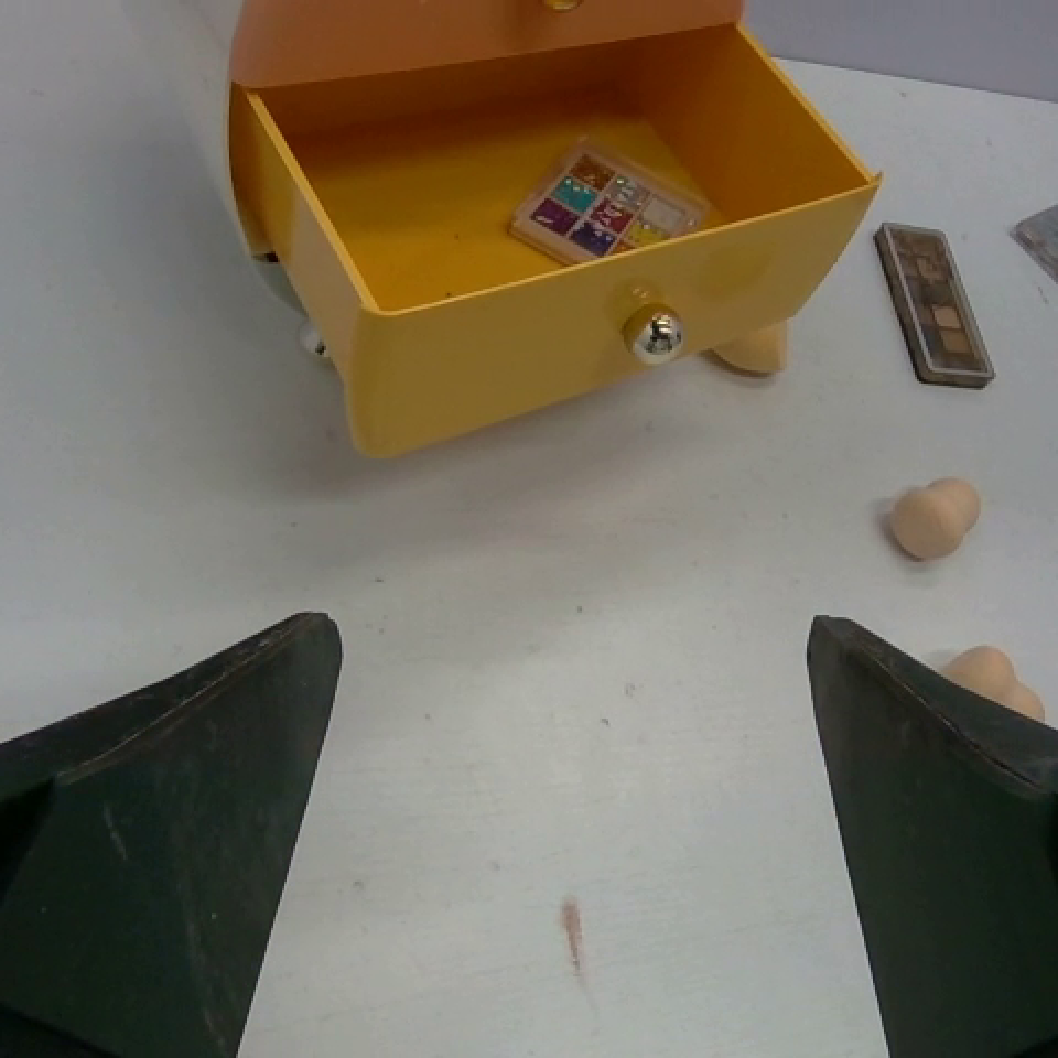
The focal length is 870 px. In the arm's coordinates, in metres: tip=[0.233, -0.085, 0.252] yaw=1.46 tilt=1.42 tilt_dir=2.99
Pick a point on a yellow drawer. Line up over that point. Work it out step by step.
Yellow drawer: at (384, 181)
Going straight down, the gripper lands at: (426, 865)
Error right in the image ~ -0.058 m
Error up in the image ~ 0.261 m
Image right, in the arm's axes = (cos(yaw), sin(yaw)) = (cos(1.46), sin(1.46)) = (0.111, 0.994)
Image up, in the arm's axes = (-sin(yaw), cos(yaw)) = (-0.994, 0.111)
Move = error right * image right + error up * image up = -0.058 * (0.111, 0.994) + 0.261 * (-0.994, 0.111) = (-0.266, -0.029) m
Goal = tip + move = (0.233, -0.085) + (-0.266, -0.029) = (-0.033, -0.114) m
Length of the move = sqrt((-0.266)**2 + (-0.029)**2) = 0.268 m
Lined up before the move (within 0.02 m)? 0.268 >= 0.02, so no
